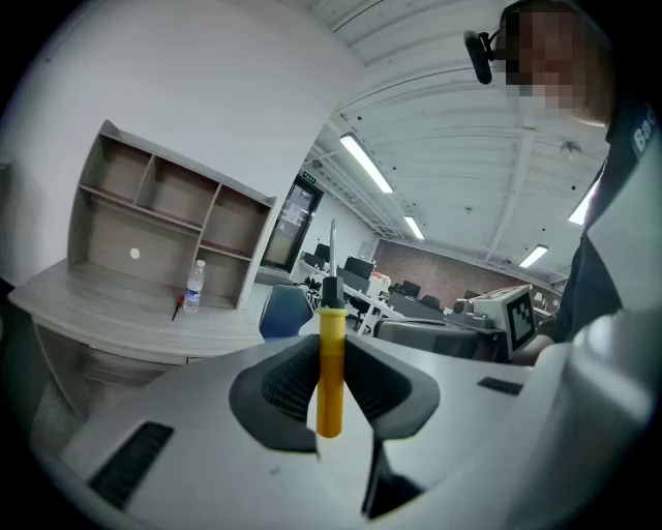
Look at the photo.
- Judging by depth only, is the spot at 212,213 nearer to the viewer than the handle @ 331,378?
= No
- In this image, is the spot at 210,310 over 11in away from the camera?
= Yes
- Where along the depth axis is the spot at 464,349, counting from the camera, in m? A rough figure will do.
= 0.11
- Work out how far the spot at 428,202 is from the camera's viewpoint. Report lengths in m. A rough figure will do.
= 2.72
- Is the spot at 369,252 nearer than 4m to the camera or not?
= No
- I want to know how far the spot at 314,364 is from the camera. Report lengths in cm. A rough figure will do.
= 10
